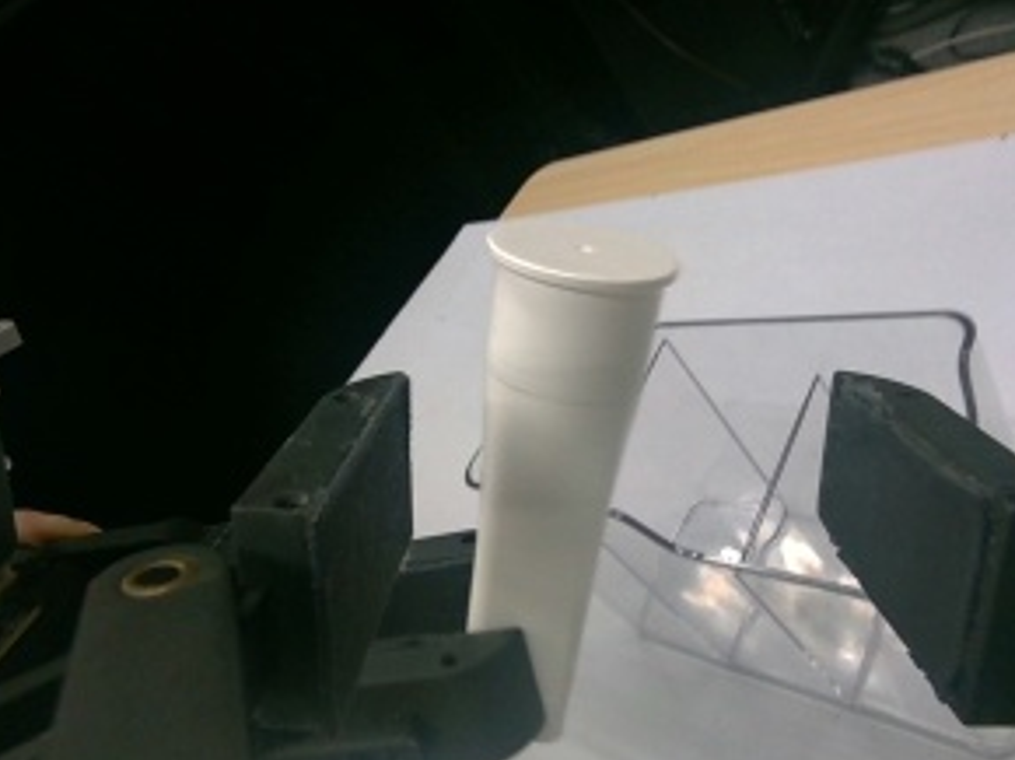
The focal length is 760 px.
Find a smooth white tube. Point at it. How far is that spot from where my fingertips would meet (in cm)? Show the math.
Where the fingertips would meet: pixel (608, 425), depth: about 11.2 cm
Smooth white tube: pixel (582, 278), depth: about 9.8 cm
Ahead = object depth - fingertip depth = 9.8 - 11.2 = -1.4 cm
Right of the fingertips: about -0.4 cm
Down from the fingertips: about -2.0 cm
Distance = sqrt(ahead^2 + right^2 + down^2) = sqrt((-1.4)^2 + (-0.4)^2 + (-2.0)^2) = 2.5 cm
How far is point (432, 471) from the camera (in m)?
0.426
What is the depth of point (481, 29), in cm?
129.6
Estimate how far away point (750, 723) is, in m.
0.232
